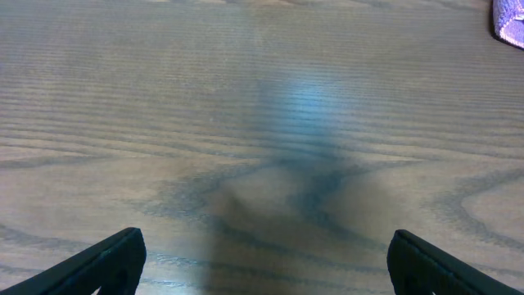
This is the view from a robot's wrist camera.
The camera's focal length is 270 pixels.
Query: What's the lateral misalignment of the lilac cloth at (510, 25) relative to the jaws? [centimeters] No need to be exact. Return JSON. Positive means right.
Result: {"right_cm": 26}
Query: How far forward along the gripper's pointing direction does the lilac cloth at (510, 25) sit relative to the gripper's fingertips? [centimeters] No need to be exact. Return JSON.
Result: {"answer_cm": 23}
